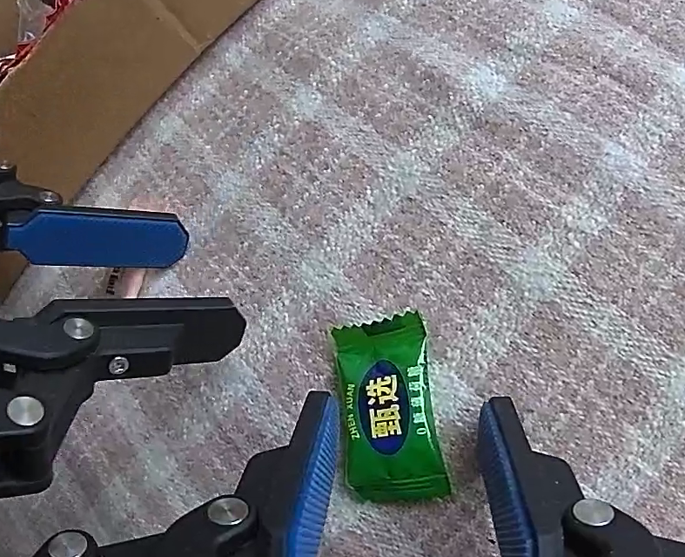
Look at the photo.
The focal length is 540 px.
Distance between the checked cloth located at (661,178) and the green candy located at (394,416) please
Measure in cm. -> My estimate is 9.3 centimetres.
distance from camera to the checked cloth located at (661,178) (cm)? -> 12.2 centimetres, roughly.
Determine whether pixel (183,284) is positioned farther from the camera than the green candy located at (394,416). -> Yes.
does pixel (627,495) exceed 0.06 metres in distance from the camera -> Yes.
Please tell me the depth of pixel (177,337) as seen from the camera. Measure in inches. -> Looks like 5.0 inches.
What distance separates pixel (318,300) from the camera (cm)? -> Pixel (318,300) sits about 14.9 centimetres away.
